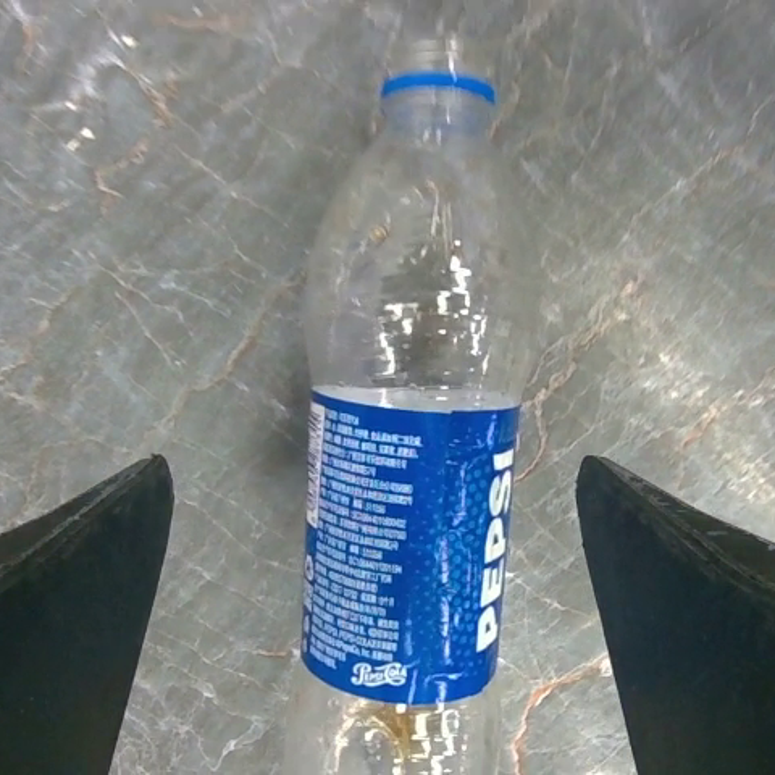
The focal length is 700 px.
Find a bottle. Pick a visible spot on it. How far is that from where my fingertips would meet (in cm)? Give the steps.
Where the fingertips would meet: at (373, 477), depth ≈ 14.9 cm
Bottle: at (420, 305), depth ≈ 17.5 cm
Ahead = object depth − fingertip depth = 17.5 − 14.9 = 2.6 cm
Right of the fingertips ≈ 1.2 cm
Down from the fingertips ≈ -4.0 cm
Total distance = √(ahead² + right² + down²) = √(2.6² + 1.2² + (-4.0)²) = 4.9 cm
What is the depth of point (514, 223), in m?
0.212
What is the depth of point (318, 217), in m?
0.220
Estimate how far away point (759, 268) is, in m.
0.215
